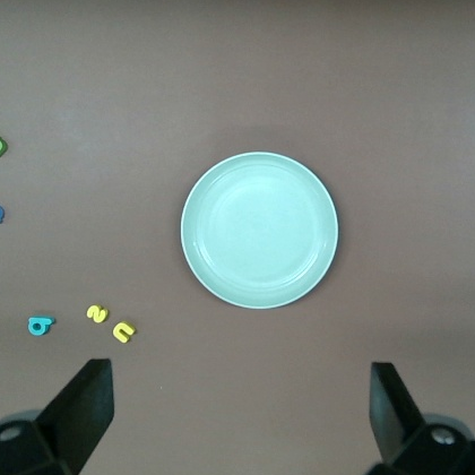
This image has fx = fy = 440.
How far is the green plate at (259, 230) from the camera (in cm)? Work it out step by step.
True size ≈ 20.0 cm
Edge pixels: (204, 174), (315, 285)
Apparent size = √((315 - 204)² + (285 - 174)²) = 157 px
Depth = focal length · true size / apparent size = 440 · 20.0 / 157 = 56.1 cm
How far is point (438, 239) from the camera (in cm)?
56.8
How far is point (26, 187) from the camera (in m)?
0.59
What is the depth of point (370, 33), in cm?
55.7
